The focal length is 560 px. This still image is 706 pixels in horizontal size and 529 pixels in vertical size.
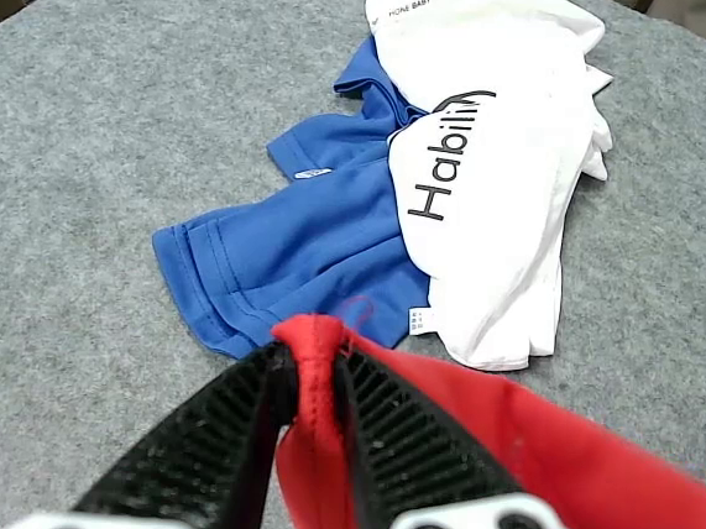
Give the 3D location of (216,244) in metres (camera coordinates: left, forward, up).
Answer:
(0.074, 0.303, 0.011)

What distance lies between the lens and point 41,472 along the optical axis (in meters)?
0.26

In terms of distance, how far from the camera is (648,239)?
32.9 centimetres

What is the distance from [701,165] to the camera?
0.35m

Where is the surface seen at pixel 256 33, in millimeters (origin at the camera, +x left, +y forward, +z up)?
(70, 404, 166)

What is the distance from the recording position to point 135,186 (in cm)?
33.9

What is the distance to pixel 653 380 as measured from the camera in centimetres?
29.0

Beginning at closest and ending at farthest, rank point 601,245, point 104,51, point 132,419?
1. point 132,419
2. point 601,245
3. point 104,51

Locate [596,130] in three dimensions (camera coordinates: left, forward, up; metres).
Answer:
(-0.141, 0.333, 0.078)

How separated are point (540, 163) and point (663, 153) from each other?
0.11 metres

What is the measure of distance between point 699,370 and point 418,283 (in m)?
0.15

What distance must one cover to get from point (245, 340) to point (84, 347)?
8.5cm

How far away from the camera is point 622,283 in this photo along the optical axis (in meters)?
0.32

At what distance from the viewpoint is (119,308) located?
0.30m

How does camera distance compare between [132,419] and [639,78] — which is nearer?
[132,419]

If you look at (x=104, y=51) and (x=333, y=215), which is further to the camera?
(x=104, y=51)

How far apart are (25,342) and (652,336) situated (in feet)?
1.07

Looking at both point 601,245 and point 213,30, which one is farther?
point 213,30

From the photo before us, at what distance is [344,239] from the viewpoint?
0.31 m

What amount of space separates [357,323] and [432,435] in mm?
190

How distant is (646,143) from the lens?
0.36 m

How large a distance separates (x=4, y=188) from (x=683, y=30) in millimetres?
471

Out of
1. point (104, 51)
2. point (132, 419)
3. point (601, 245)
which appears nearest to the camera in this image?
point (132, 419)
